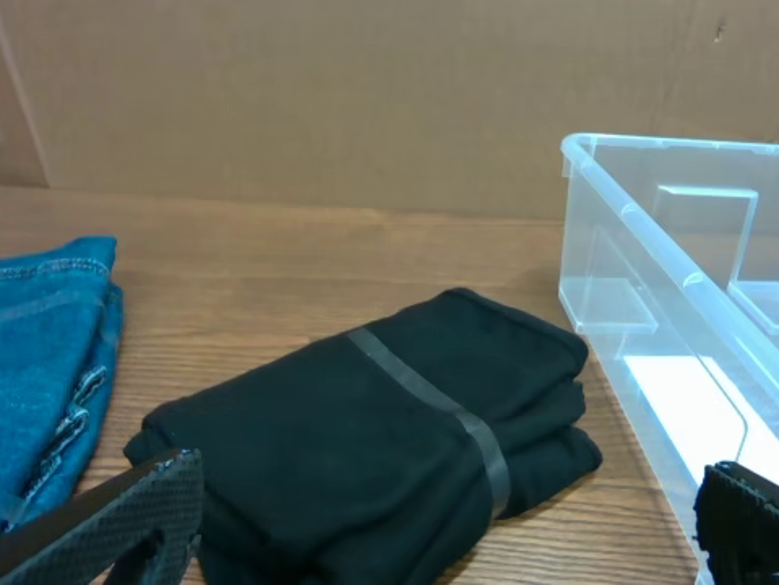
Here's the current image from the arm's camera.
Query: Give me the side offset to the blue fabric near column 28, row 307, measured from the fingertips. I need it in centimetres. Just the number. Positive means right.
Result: -26.6
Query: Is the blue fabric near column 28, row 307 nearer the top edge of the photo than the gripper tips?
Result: yes
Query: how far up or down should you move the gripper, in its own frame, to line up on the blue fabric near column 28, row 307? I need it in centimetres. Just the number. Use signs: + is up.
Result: -7.9
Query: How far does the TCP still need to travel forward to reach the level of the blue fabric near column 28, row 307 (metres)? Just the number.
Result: 0.217
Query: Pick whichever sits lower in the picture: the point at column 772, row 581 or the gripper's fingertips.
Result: the point at column 772, row 581
